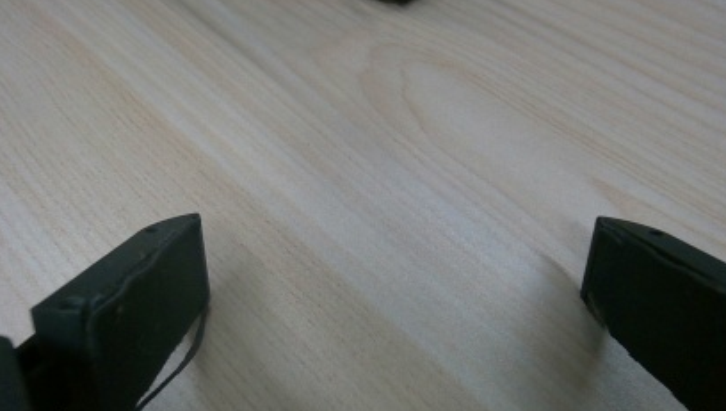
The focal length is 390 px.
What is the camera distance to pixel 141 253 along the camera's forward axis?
0.067 metres

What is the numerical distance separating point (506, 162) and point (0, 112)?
0.162 m

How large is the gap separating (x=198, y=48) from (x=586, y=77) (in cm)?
13.6

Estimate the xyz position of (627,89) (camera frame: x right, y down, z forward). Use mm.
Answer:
(89, -39, 129)

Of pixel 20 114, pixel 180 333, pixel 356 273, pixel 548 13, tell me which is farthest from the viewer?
pixel 548 13

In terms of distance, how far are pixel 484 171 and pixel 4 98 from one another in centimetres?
15.8

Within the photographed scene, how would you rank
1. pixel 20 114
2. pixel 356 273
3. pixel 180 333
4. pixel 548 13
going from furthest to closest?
1. pixel 548 13
2. pixel 20 114
3. pixel 356 273
4. pixel 180 333

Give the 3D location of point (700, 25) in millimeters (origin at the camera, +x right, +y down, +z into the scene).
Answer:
(125, -67, 144)

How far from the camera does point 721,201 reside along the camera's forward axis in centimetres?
11.1

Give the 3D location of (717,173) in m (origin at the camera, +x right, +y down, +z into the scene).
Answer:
(0.105, -0.010, 0.115)

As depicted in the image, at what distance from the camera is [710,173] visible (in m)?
0.115

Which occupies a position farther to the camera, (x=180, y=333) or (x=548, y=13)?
(x=548, y=13)

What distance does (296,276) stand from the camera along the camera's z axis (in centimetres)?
10.1

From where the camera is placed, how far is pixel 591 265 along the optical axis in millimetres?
83

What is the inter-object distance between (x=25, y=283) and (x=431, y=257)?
4.17 inches

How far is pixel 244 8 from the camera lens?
146 mm

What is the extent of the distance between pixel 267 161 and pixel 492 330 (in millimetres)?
77

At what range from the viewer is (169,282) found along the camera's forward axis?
0.071 metres

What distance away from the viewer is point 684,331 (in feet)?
0.203

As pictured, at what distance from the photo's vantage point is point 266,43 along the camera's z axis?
0.138 meters

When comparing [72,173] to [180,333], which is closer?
[180,333]

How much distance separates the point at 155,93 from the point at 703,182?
17.3cm

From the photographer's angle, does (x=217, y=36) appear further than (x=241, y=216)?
Yes
